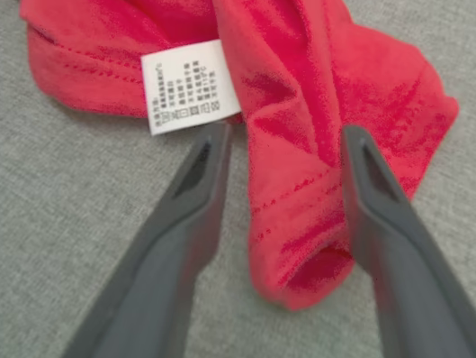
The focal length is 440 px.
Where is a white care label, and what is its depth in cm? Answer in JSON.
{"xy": [188, 87], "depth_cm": 13.7}
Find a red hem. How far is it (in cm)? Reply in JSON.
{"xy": [291, 226], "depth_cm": 11.0}
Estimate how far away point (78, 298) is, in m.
0.111
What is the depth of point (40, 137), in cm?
13.6
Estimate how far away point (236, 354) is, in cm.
10.6
